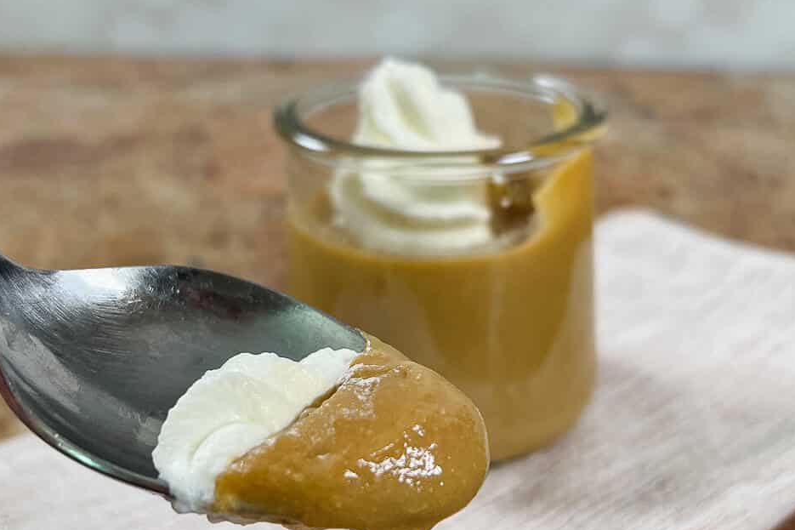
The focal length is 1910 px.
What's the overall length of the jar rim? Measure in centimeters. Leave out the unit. 6.9
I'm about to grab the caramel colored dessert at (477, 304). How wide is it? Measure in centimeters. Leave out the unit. 6.7
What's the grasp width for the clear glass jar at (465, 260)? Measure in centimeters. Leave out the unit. 6.6
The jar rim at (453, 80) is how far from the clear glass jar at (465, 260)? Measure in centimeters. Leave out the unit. 6.4
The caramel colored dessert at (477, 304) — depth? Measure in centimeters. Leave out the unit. 38.7
